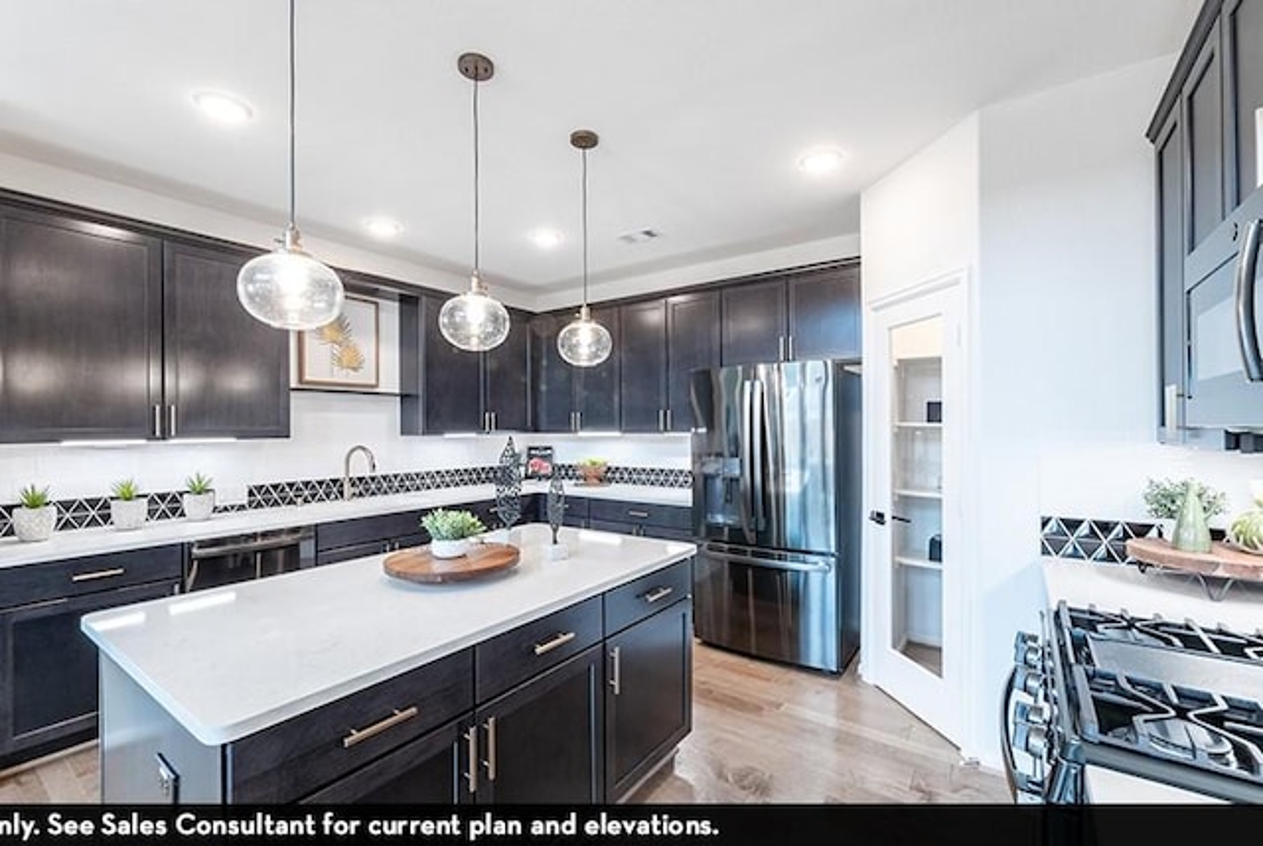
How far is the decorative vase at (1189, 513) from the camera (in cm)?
182.0
